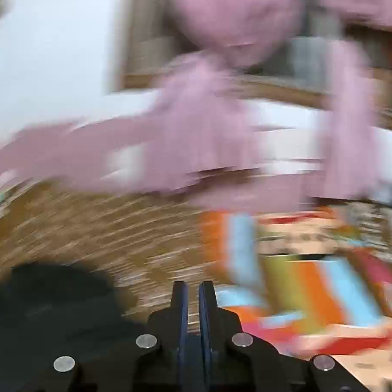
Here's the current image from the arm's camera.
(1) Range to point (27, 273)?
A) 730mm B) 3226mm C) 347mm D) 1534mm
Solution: C
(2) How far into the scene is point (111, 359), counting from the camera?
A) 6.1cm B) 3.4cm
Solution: A
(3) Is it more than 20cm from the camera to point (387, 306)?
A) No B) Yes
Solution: B
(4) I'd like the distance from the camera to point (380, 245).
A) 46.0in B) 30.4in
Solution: B
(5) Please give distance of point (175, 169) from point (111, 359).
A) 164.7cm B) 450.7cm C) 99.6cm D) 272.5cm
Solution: C
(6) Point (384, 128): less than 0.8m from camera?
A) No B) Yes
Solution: A
